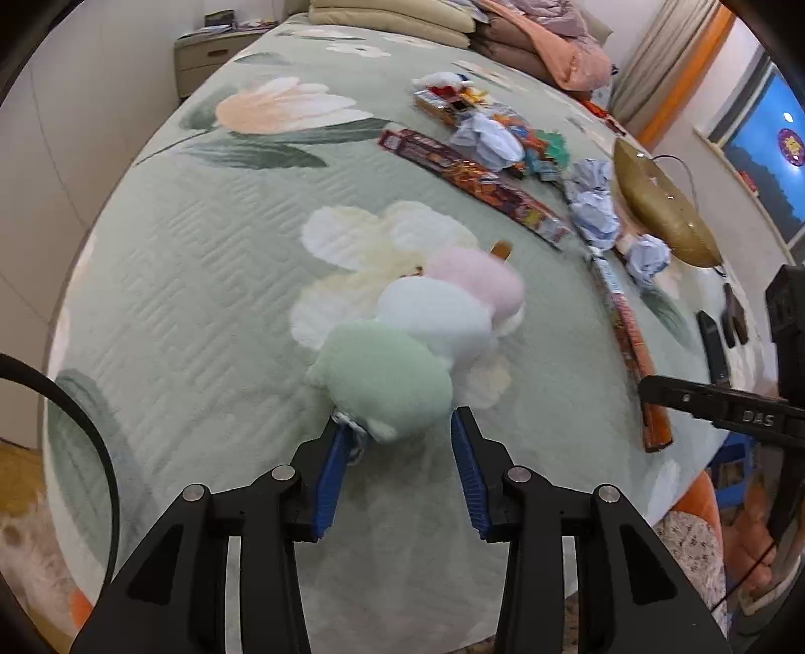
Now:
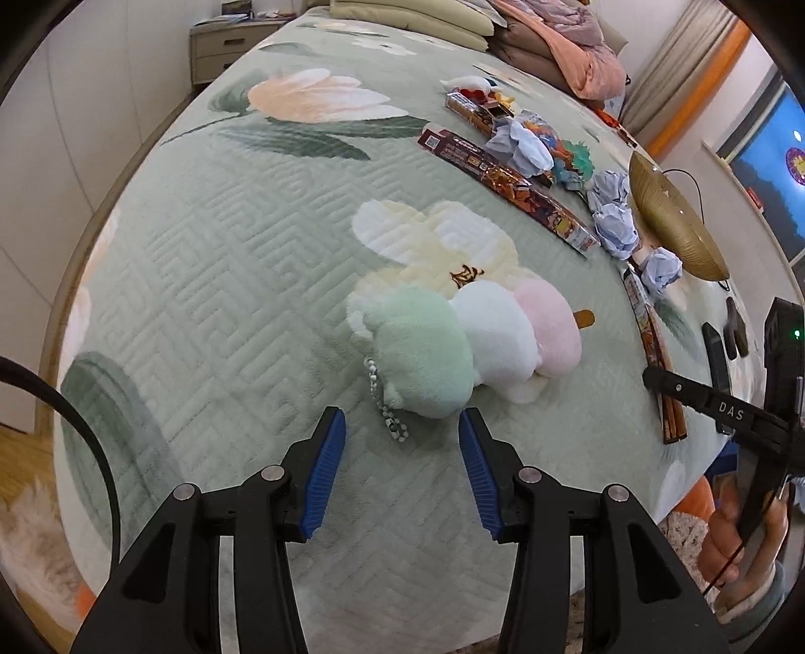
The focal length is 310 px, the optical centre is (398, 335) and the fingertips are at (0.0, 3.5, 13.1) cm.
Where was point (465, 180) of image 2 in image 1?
[426, 178]
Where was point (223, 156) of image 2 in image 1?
[185, 175]
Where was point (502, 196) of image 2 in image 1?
[467, 191]
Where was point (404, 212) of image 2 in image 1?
[356, 216]
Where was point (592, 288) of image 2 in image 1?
[565, 281]
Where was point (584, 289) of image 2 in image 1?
[555, 282]
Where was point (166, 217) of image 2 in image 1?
[132, 239]
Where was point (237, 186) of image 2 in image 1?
[196, 204]
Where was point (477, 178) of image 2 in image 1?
[440, 175]
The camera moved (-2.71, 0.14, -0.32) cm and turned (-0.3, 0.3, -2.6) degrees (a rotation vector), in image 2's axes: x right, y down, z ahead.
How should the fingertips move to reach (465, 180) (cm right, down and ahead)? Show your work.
Same point in image 1: (426, 178)
Lens distortion: too large to triangulate
Depth ~ 22.0 cm
Right of the camera ~ 5.3 cm
Down from the camera ~ -12.3 cm
Offset = (right, down, depth) - fingertips = (5.3, -12.3, 22.0) - (0.0, 3.5, 13.1) = (5.3, -15.8, 8.9) cm
Between the fingers? no
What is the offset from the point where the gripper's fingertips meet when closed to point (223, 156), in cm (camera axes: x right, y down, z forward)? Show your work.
Same point in image 1: (185, 175)
Lens distortion: too large to triangulate
Depth ~ 17.0 cm
Right of the camera ~ -12.8 cm
Down from the camera ~ -13.0 cm
Offset = (right, down, depth) - fingertips = (-12.8, -13.0, 17.0) - (0.0, 3.5, 13.1) = (-12.8, -16.5, 3.9) cm
Between the fingers? no
